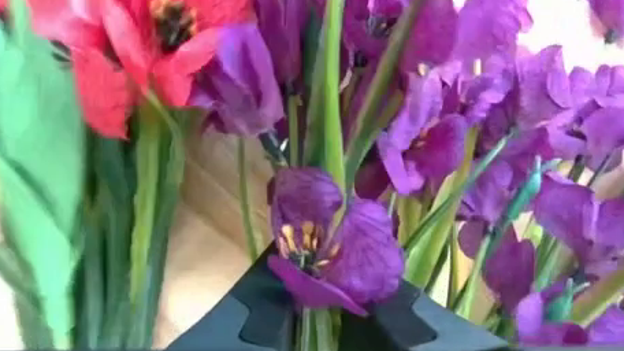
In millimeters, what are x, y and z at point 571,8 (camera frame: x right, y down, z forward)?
(88, -56, 157)

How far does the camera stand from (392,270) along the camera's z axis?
0.077 m

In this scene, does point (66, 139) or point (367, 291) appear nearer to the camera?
point (367, 291)

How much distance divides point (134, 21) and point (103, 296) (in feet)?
0.271

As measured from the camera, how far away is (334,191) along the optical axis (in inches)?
3.27

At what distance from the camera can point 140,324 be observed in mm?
134

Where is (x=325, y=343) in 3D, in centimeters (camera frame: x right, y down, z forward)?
(0.2, 3.3, 8.6)

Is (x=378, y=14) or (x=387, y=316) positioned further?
(x=378, y=14)

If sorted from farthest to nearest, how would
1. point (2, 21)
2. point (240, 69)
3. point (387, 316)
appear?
point (2, 21) > point (240, 69) > point (387, 316)

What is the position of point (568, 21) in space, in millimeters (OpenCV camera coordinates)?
(87, -52, 157)

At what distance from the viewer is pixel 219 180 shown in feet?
0.467

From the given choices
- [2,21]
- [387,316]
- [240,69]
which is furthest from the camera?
[2,21]

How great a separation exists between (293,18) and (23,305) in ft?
0.386

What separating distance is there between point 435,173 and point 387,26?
3.4 cm

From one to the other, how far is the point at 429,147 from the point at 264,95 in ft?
0.126

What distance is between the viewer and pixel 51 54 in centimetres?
12.2

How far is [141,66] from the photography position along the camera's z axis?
0.110 meters

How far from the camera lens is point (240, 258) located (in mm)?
146

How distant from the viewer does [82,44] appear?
0.114 m

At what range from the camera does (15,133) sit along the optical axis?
4.84 inches

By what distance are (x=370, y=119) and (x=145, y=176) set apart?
70 millimetres

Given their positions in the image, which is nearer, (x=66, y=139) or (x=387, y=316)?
(x=387, y=316)
